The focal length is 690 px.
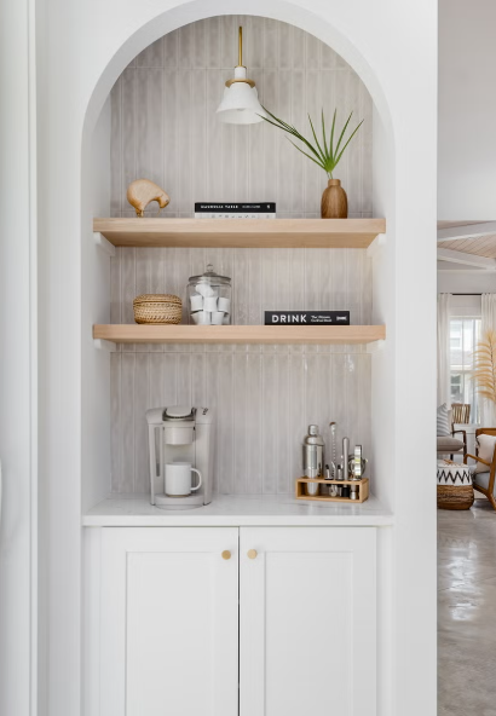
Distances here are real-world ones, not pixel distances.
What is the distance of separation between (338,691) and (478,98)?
3.28 meters

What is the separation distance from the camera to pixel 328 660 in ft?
7.00

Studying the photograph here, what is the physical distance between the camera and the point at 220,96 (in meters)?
2.65

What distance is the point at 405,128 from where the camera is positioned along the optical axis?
217 cm

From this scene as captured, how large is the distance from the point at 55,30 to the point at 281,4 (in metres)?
0.70

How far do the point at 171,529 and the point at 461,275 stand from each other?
30.9ft

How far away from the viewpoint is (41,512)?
203 cm

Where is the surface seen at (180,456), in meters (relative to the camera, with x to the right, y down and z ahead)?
(-0.23, 0.34, 2.38)

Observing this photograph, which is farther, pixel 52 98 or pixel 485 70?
pixel 485 70

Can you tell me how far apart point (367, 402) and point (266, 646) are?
0.96 m

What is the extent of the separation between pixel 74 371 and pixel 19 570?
1.97 ft

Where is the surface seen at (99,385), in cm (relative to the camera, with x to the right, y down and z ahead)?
(-52, 10, 240)

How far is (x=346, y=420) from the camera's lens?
103 inches

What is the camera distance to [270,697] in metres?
2.13

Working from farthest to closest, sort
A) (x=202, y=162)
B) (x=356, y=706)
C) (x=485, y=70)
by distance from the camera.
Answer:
(x=485, y=70) > (x=202, y=162) > (x=356, y=706)

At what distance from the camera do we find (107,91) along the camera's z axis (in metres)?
2.27

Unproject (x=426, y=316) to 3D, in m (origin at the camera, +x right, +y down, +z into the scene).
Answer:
(0.56, -0.13, 2.16)

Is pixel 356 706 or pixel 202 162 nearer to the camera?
pixel 356 706

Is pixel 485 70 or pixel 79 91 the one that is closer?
pixel 79 91

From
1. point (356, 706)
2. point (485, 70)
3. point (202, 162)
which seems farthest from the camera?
point (485, 70)

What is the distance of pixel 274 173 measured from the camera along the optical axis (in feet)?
8.69

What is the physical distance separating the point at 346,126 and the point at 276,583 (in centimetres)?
164

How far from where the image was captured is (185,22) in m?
2.28
